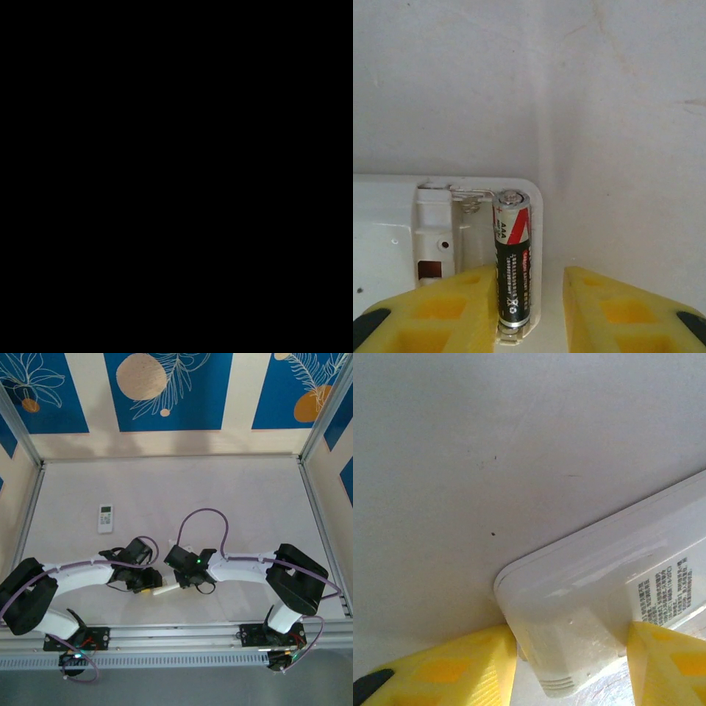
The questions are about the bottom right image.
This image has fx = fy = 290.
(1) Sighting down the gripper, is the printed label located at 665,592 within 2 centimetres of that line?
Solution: no
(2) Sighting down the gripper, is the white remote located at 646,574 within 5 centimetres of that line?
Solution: yes
